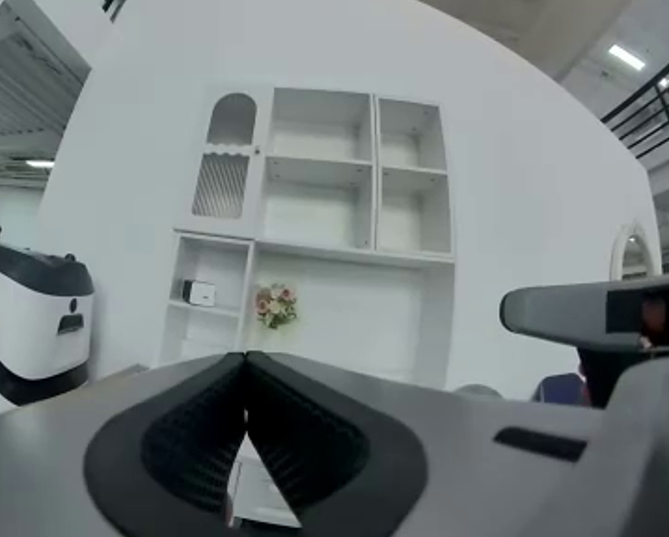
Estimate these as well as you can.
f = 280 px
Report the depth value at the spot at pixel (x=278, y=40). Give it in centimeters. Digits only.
123.2
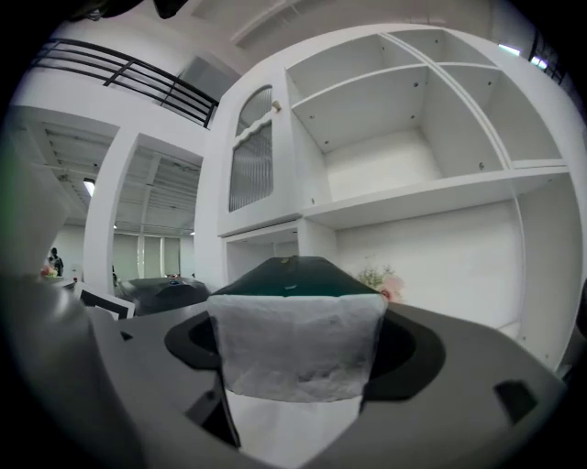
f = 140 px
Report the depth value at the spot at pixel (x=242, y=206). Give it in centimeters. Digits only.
33.6
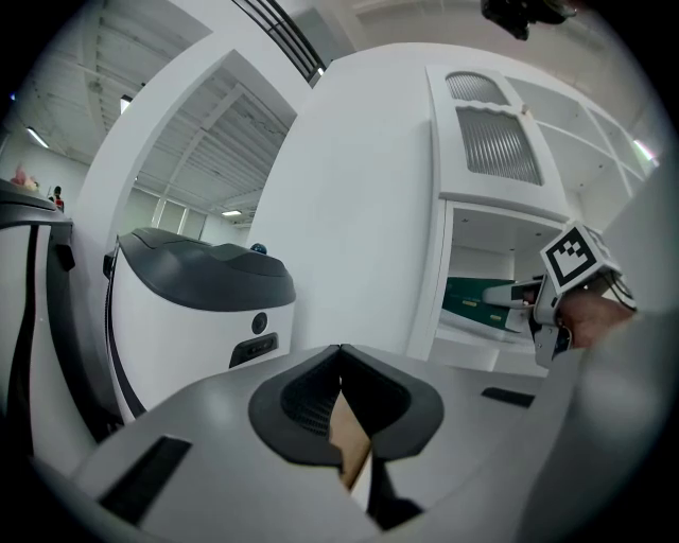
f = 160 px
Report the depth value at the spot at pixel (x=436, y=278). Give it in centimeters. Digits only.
25.3
